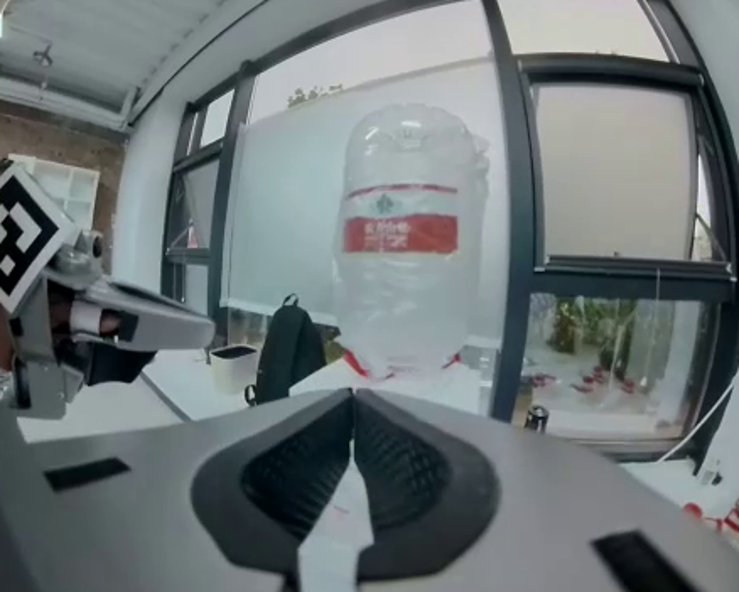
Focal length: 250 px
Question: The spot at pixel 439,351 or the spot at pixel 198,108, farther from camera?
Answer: The spot at pixel 198,108.

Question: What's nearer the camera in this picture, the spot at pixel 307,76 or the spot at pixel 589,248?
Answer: The spot at pixel 589,248.

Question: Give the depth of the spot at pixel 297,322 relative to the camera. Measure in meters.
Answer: 1.053 meters.

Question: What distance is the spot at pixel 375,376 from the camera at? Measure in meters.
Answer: 0.404 meters.

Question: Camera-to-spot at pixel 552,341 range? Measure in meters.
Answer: 0.849 meters.

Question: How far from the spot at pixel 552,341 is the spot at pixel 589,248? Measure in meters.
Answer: 0.360 meters.

